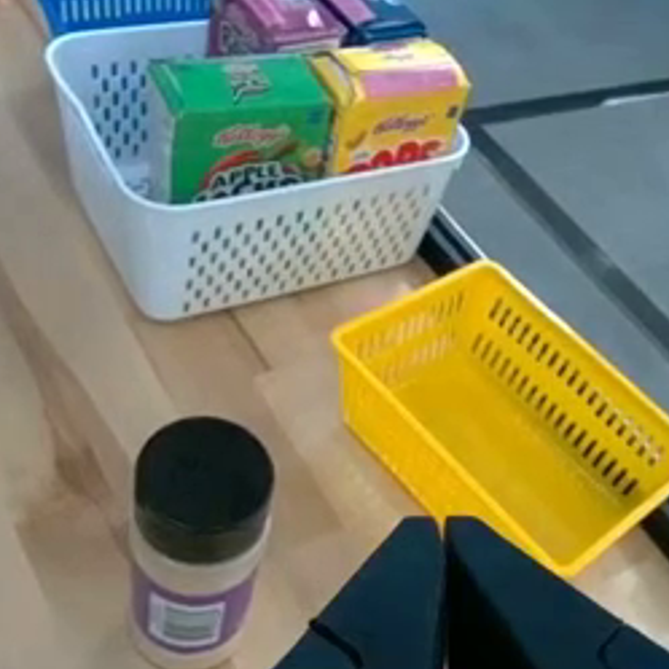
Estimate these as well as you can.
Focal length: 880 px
the yellow bin/the green box near (240, 108) farther from lens	The yellow bin
the yellow box near (396, 84) z distance from camera	410 mm
estimated 3D distance, the yellow bin near (527, 444) to the green box near (240, 108)	215 mm
